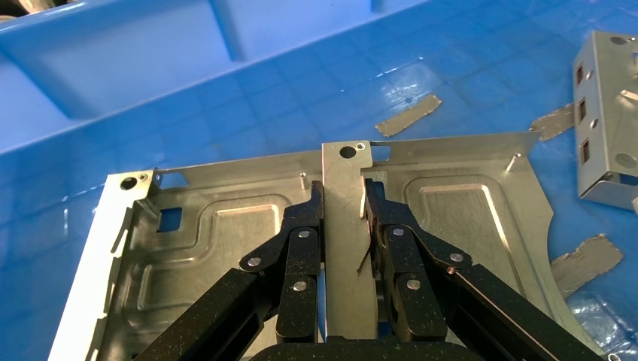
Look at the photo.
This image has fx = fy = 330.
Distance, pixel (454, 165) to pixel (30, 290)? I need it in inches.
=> 11.7
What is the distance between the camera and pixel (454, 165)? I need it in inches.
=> 8.8
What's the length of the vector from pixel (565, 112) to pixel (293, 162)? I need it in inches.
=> 8.6
